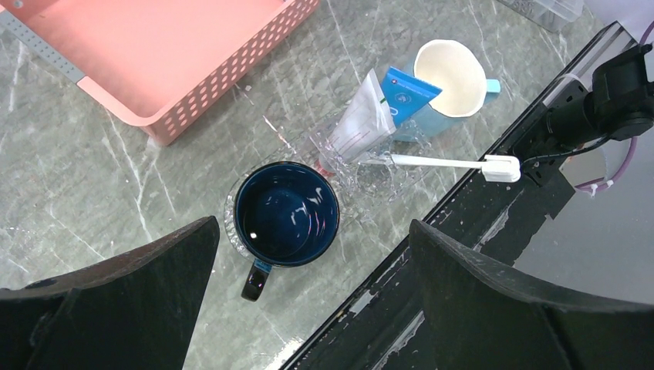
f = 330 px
How far in the gripper's pointing direction does the blue tube lie beyond the fingertips?
a) 7 centimetres b) 30 centimetres c) 15 centimetres
Answer: c)
How far in the gripper's pointing direction does the dark blue mug lie beyond the fingertips?
a) 25 centimetres b) 12 centimetres
Answer: b)
The gripper must shift which way to line up with the blue tube, left or right?
a) left b) right
Answer: b)
Check: the dark blue mug lies to the left of the end effector?
a) No b) Yes
Answer: b)
